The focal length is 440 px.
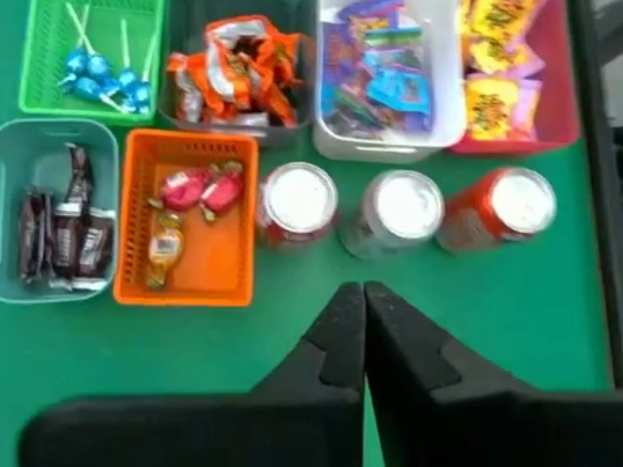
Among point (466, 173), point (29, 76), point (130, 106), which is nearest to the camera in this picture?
point (29, 76)

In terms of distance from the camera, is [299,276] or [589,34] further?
[589,34]

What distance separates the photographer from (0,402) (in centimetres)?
38.9

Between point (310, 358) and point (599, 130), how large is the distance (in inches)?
22.50

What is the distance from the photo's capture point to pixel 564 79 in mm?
457

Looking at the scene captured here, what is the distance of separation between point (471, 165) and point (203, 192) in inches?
11.65

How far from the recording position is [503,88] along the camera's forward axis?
0.46 m

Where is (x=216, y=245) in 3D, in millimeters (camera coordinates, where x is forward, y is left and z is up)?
(435, 94, -12)

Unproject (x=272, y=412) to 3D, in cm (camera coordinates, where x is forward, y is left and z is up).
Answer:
(3.5, 0.3, -1.4)

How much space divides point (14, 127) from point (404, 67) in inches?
14.48

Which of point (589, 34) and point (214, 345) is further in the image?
point (589, 34)

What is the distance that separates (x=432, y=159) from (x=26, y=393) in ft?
1.52

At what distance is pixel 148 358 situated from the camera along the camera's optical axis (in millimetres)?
412

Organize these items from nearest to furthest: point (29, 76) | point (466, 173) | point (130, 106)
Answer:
1. point (29, 76)
2. point (130, 106)
3. point (466, 173)

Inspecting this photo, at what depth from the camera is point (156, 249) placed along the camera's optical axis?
1.331ft

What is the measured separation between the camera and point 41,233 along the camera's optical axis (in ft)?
1.28

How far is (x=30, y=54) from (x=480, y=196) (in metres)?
0.41

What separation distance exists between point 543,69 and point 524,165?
10.7 cm

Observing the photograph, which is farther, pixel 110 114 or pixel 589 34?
pixel 589 34

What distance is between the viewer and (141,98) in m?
0.43

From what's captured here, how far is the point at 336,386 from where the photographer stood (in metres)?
0.06

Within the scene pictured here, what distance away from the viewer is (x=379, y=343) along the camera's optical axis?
82 millimetres

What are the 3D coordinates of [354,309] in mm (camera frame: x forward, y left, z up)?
(87, -8, -15)
